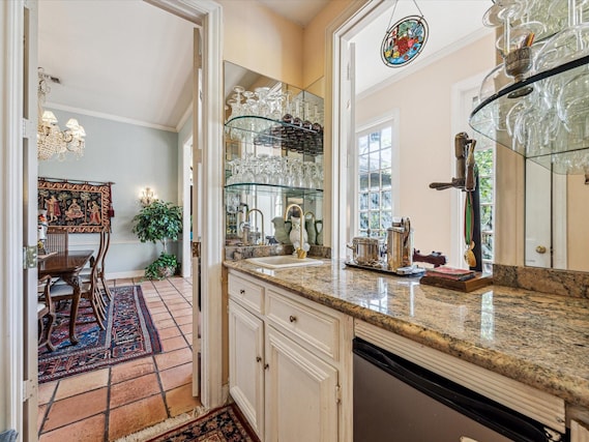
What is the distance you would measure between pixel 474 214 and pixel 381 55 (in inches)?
90.0

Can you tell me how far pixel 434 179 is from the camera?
2.79 meters

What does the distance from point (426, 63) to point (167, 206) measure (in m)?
4.90

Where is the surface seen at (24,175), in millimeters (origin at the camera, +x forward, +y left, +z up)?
(1106, 1100, 186)

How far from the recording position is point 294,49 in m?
2.09

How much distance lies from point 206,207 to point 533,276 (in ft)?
5.25

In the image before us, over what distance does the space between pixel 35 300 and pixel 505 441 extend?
1.62m

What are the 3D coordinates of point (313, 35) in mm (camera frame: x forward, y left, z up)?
(2026, -146, 1420)

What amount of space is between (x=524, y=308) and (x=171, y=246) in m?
5.95

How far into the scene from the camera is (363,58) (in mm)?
2852

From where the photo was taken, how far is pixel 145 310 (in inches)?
132

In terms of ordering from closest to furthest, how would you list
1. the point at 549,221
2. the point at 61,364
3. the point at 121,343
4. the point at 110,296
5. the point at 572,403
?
1. the point at 572,403
2. the point at 549,221
3. the point at 61,364
4. the point at 121,343
5. the point at 110,296

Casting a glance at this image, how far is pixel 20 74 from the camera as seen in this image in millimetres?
1062

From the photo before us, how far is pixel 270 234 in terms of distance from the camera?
202cm

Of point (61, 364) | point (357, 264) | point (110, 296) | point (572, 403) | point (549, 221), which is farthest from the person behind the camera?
point (110, 296)

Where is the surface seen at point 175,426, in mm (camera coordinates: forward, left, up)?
(1500, 664, -1152)

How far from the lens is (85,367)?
6.83 feet

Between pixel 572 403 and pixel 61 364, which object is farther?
pixel 61 364

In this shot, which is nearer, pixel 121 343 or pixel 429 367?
pixel 429 367

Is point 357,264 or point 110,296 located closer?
point 357,264

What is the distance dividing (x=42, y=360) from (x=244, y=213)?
6.67ft

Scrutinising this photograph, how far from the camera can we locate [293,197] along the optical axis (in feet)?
6.76

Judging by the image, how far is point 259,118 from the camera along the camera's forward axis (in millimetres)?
1845
